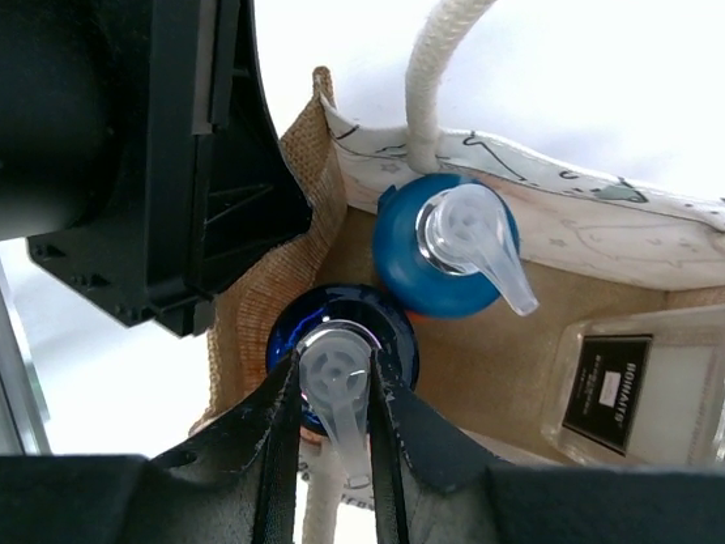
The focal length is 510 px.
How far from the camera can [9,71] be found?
0.084m

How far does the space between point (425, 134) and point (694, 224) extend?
0.339 feet

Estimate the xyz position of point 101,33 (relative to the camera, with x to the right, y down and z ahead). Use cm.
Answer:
(-5.0, -4.6, 9.8)

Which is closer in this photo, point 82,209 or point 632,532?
point 632,532

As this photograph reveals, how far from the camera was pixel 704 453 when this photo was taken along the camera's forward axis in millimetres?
156

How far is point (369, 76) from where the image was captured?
34.9 centimetres

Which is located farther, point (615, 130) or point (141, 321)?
point (615, 130)

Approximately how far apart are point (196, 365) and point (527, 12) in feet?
1.053

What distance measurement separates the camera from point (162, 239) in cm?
11.0

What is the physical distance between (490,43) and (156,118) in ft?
1.003

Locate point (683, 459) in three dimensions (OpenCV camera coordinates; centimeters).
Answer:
(10.4, 6.0, 16.4)

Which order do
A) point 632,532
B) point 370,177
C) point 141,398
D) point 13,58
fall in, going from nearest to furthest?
point 632,532 → point 13,58 → point 370,177 → point 141,398

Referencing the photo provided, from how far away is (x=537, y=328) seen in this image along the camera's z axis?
0.319 metres

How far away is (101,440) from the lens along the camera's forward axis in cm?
32.6

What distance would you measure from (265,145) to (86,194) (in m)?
0.070

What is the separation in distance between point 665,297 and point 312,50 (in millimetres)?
277

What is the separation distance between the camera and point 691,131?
0.332 meters

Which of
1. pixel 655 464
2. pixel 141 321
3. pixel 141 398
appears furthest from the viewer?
pixel 141 398

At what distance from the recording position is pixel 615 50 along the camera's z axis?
13.42 inches

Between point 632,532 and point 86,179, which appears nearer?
point 632,532

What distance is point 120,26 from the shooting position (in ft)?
0.310

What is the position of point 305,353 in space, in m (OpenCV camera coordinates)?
(-0.015, 0.021, 0.133)

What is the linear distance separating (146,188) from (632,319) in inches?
8.45
